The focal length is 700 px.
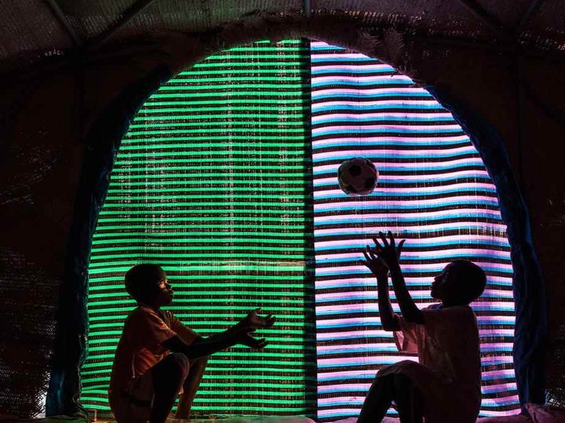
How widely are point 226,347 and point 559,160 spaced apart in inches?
91.4

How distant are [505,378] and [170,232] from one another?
224 centimetres

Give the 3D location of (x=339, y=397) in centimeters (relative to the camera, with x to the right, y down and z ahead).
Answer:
(34, 111, 415)

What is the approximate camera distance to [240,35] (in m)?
4.44

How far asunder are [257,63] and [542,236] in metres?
2.09

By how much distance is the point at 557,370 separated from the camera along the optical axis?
403 centimetres

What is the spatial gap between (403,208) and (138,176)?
1.71m

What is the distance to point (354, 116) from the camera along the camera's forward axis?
174 inches

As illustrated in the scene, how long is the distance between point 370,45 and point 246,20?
803mm

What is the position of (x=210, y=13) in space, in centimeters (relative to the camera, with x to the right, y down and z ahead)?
(-46, -124, 440)

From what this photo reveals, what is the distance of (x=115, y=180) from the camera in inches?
179

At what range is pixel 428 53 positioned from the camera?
447 centimetres

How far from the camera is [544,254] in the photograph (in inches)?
164

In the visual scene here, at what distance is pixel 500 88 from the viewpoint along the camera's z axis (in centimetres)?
444

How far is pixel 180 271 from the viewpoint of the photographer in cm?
436

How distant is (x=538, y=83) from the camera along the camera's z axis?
440 cm

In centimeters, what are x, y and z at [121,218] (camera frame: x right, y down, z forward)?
(-104, 5, 448)

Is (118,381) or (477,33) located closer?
(118,381)

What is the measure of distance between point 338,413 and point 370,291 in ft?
2.48

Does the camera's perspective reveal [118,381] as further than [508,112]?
No
